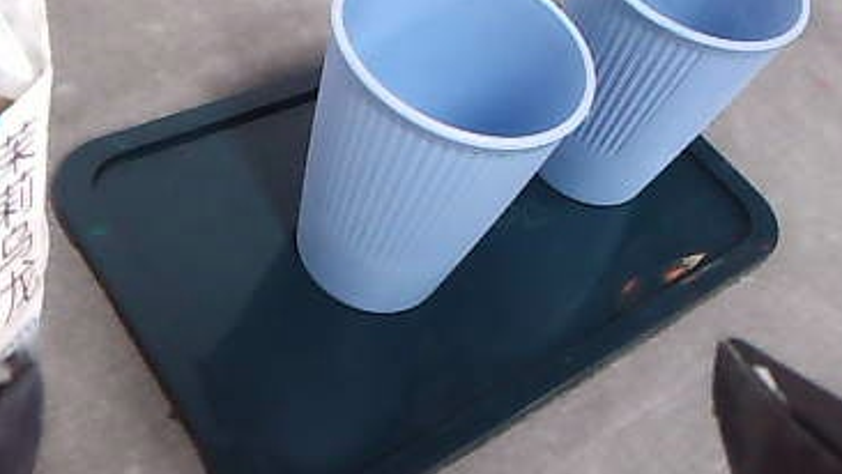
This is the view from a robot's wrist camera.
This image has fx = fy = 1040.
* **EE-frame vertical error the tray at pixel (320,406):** Down: 5 inches.
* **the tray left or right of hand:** Left.
